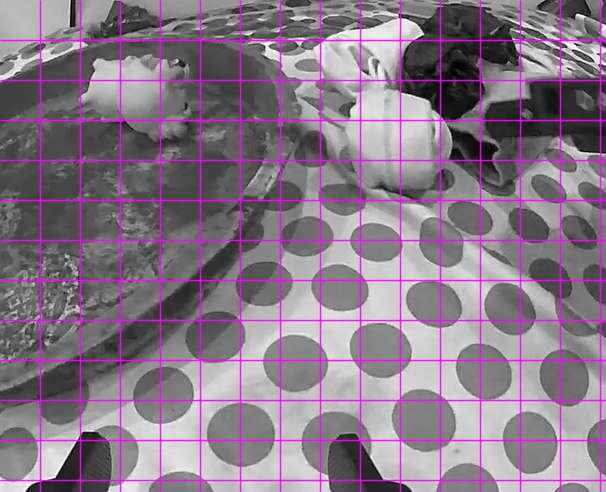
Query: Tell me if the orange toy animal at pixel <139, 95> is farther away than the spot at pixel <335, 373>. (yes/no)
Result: Yes
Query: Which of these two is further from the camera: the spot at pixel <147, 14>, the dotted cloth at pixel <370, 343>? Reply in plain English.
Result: It's the spot at pixel <147, 14>.
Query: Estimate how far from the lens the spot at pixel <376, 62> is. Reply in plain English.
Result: 26 centimeters or so.
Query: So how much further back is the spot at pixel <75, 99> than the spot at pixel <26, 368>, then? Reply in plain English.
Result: 21 centimeters.
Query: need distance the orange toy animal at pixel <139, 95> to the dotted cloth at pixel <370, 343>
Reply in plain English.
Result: I get 19 centimeters.
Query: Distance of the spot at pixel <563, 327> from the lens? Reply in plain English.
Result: Somewhere near 16 centimeters.
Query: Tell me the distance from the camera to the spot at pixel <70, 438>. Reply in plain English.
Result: 14 centimeters.
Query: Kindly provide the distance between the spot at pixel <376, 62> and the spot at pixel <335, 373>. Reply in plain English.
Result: It's about 19 centimeters.
